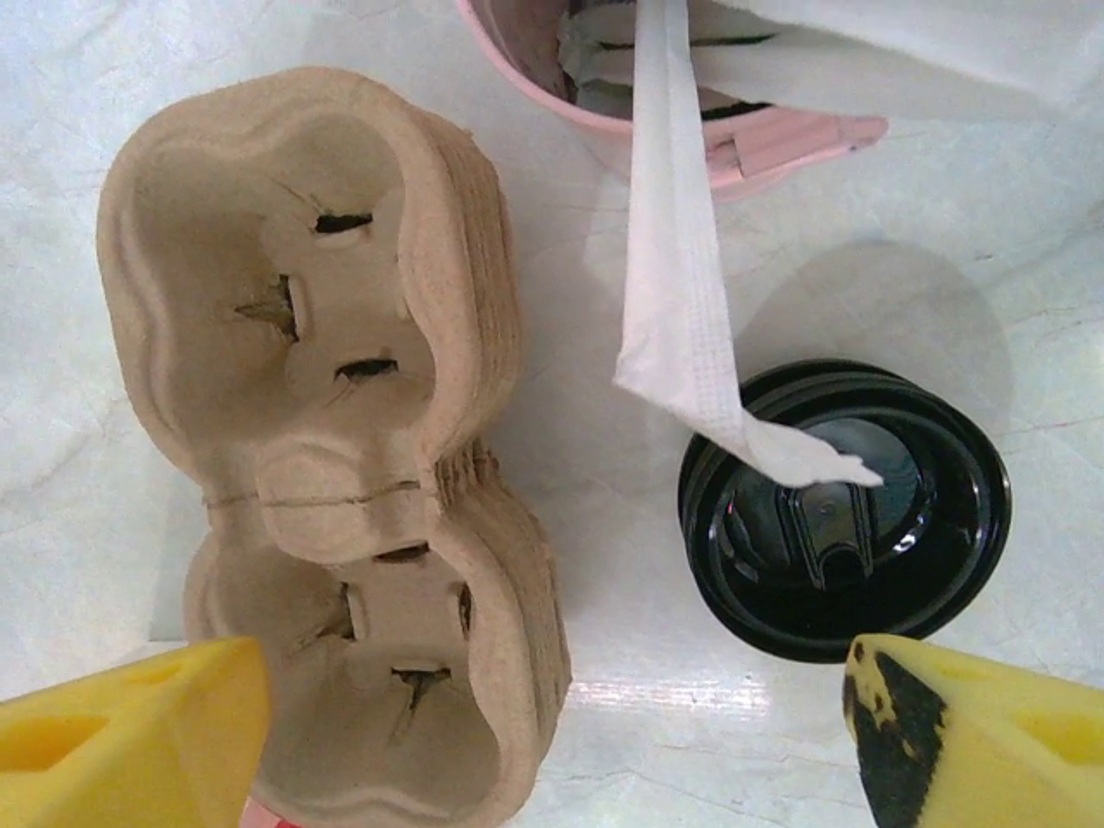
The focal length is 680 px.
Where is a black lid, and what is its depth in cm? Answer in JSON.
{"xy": [802, 570], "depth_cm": 21.8}
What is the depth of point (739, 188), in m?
0.216
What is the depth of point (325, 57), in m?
0.249
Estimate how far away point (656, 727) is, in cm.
26.8
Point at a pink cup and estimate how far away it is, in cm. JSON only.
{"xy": [752, 147], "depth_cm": 12.8}
